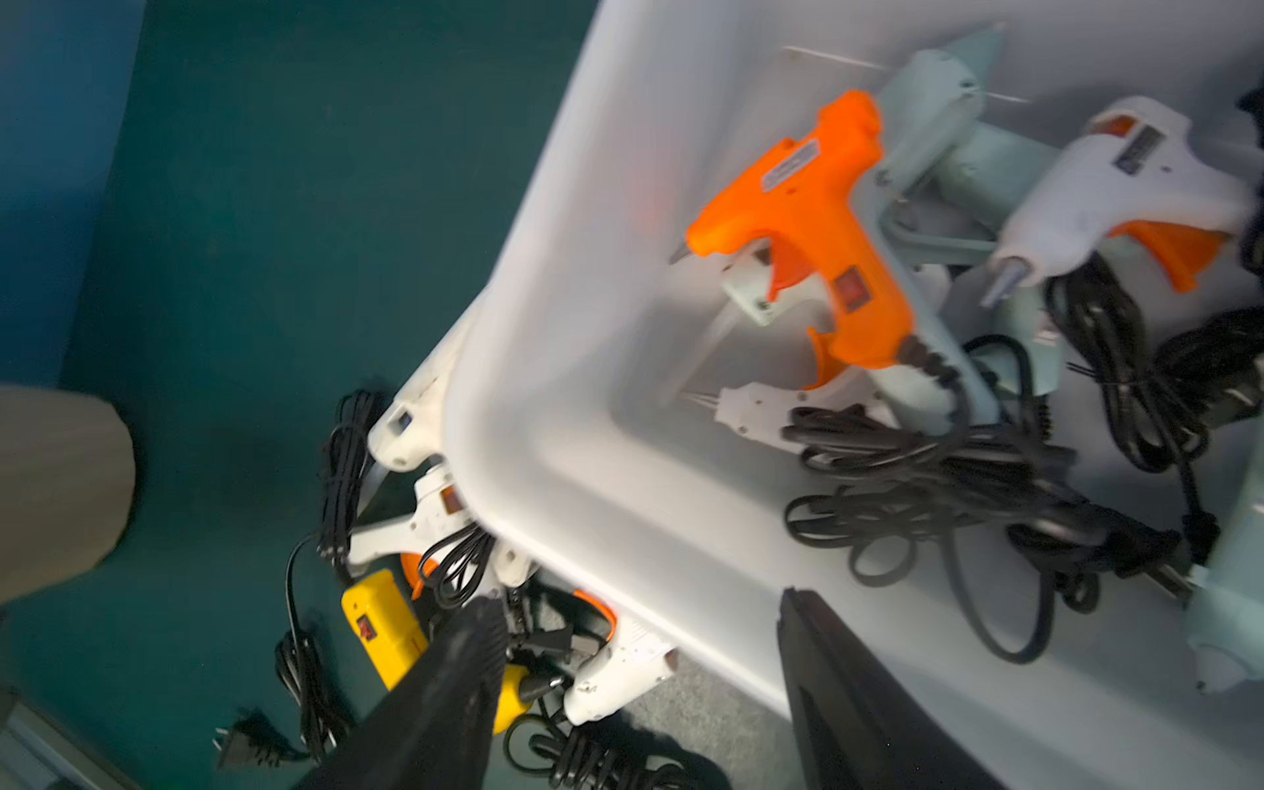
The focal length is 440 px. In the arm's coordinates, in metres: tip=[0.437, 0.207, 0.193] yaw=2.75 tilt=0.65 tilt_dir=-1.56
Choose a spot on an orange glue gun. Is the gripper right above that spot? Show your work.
Orange glue gun: pixel (808, 225)
Going straight down, the gripper lands at: (707, 542)
Gap right in the picture ≈ 0.044 m
Gap up in the picture ≈ 0.122 m
Picture right, in the arm's axes = (cos(yaw), sin(yaw)) = (cos(2.75), sin(2.75)) = (-0.924, 0.382)
Picture up, in the arm's axes = (-sin(yaw), cos(yaw)) = (-0.382, -0.924)
Move = gap right · picture right + gap up · picture up = 0.044 · (-0.924, 0.382) + 0.122 · (-0.382, -0.924) = (-0.087, -0.096) m
Target = tip + move = (0.437, 0.207) + (-0.087, -0.096) = (0.350, 0.111) m
Length of the move = √((-0.087)² + (-0.096)²) = 0.130 m
Lined up (within 0.02 m)? 0.130 ≥ 0.02, so no
